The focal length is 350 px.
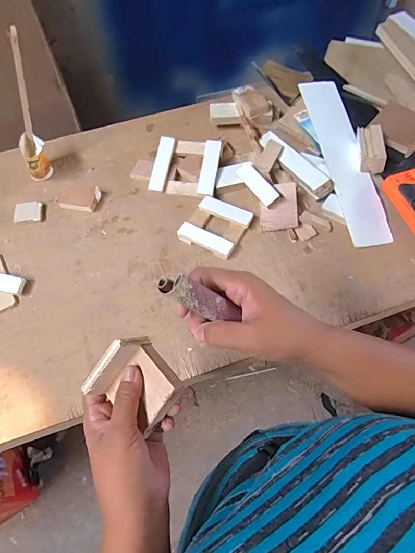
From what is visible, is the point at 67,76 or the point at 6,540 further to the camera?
the point at 6,540

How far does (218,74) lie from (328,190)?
2.124ft

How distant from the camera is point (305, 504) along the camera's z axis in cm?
24.2

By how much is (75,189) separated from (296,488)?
564mm

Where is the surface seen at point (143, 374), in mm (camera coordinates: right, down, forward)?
(-57, 88, 316)

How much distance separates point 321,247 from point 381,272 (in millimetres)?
97

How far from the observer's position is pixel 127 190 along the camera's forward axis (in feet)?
2.065

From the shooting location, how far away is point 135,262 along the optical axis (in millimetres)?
564

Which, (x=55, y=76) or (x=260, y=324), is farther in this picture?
(x=55, y=76)

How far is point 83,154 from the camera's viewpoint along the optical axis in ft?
2.201

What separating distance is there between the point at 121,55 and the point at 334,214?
0.691m

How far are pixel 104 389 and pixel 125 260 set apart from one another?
27.6 centimetres

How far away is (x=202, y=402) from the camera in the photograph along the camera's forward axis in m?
1.206

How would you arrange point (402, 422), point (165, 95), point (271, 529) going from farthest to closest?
point (165, 95), point (402, 422), point (271, 529)

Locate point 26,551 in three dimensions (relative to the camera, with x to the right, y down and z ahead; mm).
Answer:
(-519, 789, 1015)

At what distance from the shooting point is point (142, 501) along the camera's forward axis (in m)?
0.280

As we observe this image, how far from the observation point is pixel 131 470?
0.922 ft

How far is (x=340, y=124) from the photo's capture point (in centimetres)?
62.1

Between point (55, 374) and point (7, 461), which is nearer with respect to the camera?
point (55, 374)

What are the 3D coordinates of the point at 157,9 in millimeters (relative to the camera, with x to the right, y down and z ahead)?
(-117, -624, 827)

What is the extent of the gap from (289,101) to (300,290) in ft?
1.346

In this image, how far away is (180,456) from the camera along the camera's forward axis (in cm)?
115.8

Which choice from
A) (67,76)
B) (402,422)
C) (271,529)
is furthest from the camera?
(67,76)
